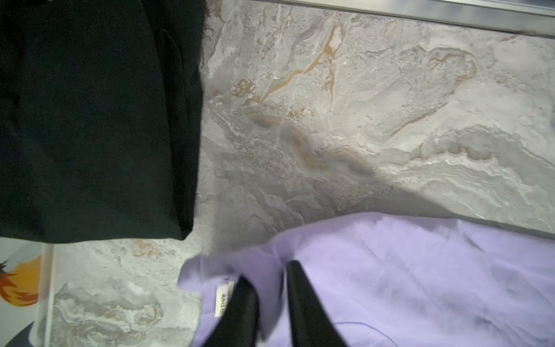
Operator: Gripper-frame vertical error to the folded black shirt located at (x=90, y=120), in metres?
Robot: 0.045 up
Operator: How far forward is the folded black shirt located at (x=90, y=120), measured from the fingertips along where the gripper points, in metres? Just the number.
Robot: 0.097
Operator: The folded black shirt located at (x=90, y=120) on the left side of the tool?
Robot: Yes.
